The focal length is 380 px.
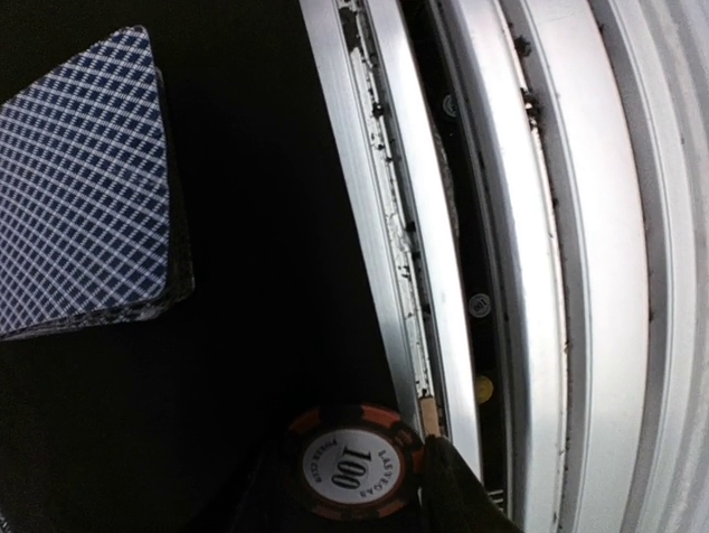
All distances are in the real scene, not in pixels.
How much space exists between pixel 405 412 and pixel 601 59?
0.10 metres

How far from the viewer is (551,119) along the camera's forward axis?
79mm

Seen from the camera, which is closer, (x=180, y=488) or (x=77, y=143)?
(x=77, y=143)

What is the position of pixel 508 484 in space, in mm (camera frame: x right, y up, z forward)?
(48, -67, 99)

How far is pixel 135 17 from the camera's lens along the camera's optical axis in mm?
81

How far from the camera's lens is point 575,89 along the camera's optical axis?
0.249ft

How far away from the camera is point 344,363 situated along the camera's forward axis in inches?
3.51

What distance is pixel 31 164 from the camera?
67 mm

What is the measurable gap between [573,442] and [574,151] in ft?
0.26

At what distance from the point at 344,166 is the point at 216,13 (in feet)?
0.18

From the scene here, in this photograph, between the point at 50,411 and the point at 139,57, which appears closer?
the point at 139,57

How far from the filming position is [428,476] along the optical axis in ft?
0.27

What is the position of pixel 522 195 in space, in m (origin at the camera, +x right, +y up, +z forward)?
(0.039, 0.016, 0.081)

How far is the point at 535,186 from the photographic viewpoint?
0.265 feet

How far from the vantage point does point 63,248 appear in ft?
0.22

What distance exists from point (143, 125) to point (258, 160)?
2.8 centimetres

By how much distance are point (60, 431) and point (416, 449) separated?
0.13 metres

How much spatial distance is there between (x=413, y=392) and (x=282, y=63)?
0.283 feet

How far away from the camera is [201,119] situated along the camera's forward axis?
0.08m

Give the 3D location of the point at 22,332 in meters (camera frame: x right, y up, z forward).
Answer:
(-0.086, -0.017, 0.072)
